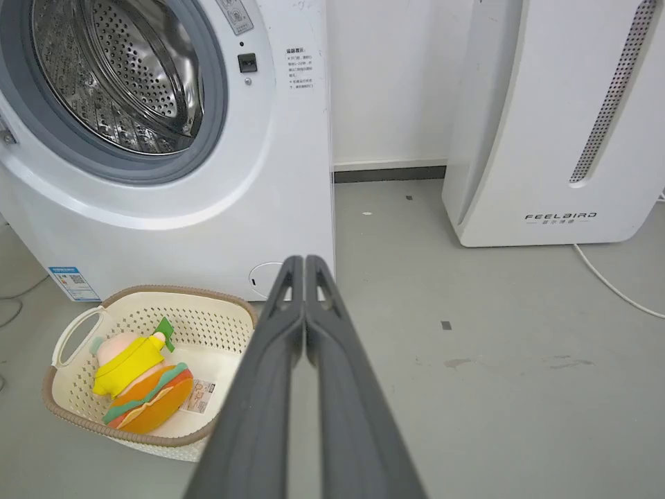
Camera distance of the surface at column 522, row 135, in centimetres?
63.1
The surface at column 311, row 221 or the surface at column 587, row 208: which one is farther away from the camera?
surface at column 587, row 208
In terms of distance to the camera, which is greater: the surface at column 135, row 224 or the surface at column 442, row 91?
surface at column 442, row 91
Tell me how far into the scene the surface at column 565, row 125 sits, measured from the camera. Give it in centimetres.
61.4
